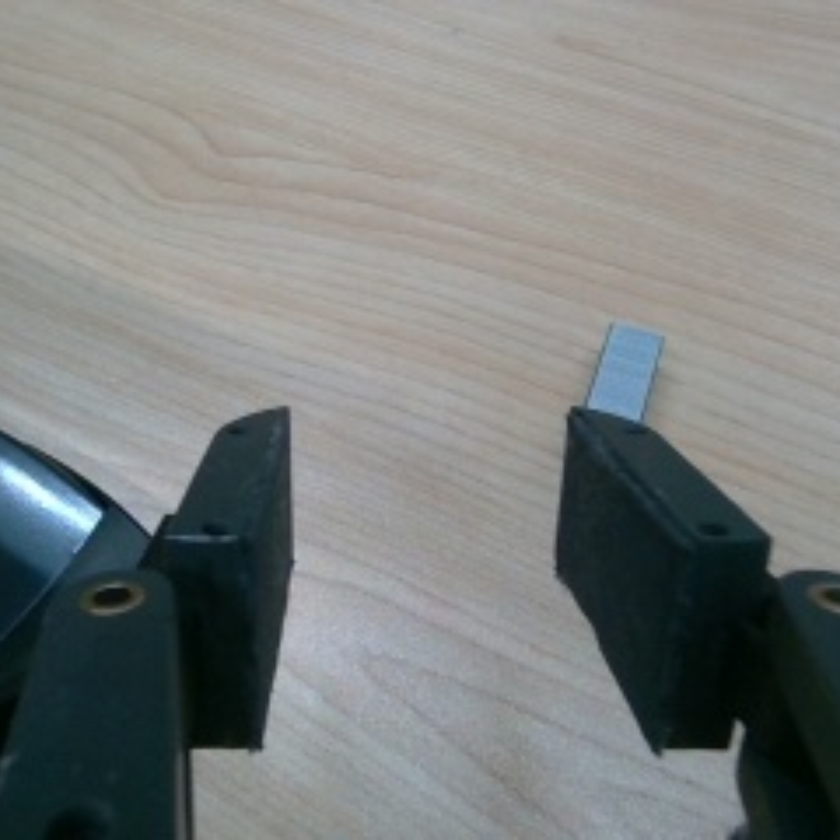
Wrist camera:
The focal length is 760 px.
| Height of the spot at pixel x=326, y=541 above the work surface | 0.0 inches |
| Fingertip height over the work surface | 2.1 inches |
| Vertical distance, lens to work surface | 5.9 inches |
